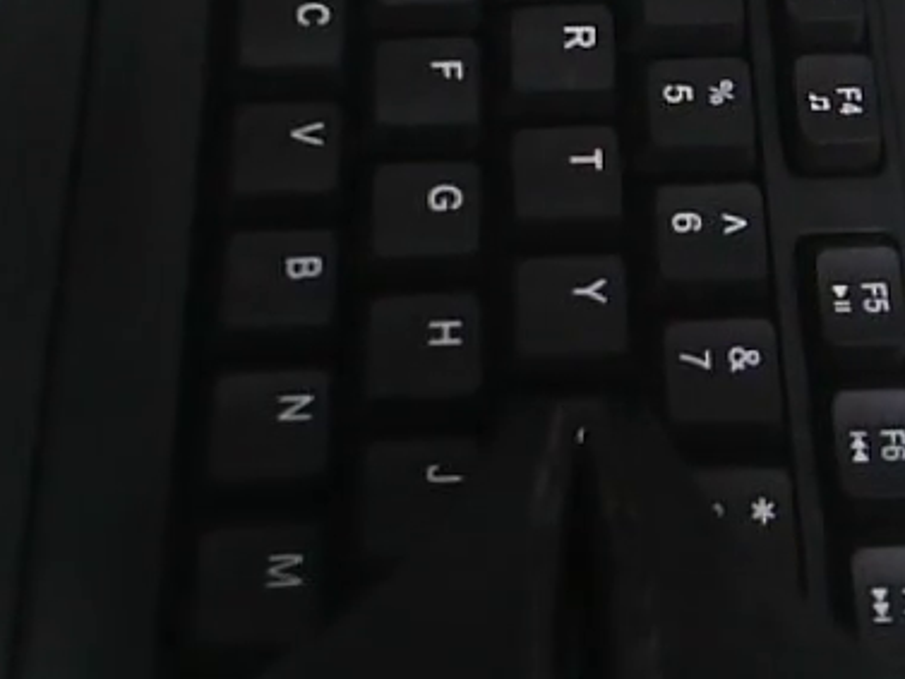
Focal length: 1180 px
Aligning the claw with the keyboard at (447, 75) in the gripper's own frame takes 0.7 inches left and 1.3 inches up.
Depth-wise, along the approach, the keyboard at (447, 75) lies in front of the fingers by 2.4 inches.
